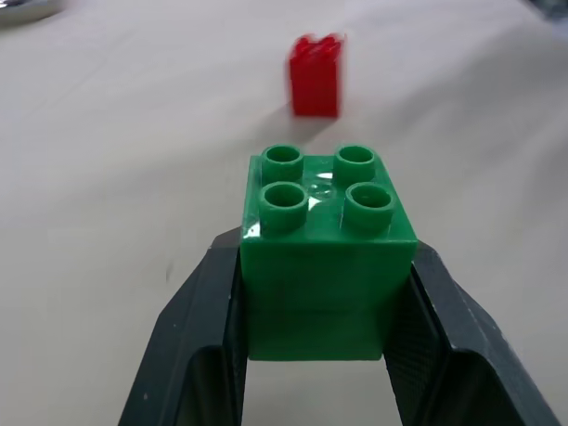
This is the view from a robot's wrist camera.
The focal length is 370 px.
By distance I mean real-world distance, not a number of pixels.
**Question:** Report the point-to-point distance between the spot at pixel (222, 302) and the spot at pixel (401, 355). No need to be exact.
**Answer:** Taking depth into account, the spot at pixel (222, 302) and the spot at pixel (401, 355) are 4 centimetres apart.

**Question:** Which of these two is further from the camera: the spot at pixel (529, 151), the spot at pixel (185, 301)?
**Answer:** Between the spot at pixel (529, 151) and the spot at pixel (185, 301), the greater distance from the camera belongs to the spot at pixel (529, 151).

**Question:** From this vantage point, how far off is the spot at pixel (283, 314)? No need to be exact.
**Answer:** The picture puts the spot at pixel (283, 314) at a depth of 7 centimetres.

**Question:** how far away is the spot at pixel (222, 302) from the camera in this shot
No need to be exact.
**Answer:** The spot at pixel (222, 302) appears at a camera distance of 6 centimetres.

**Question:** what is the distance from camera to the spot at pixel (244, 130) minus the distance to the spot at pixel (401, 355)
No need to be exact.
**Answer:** The offset in depth of the spot at pixel (244, 130) relative to the spot at pixel (401, 355) is 18 centimetres.

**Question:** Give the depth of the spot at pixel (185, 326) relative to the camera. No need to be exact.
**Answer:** The spot at pixel (185, 326) has a depth from the camera of 6 centimetres.

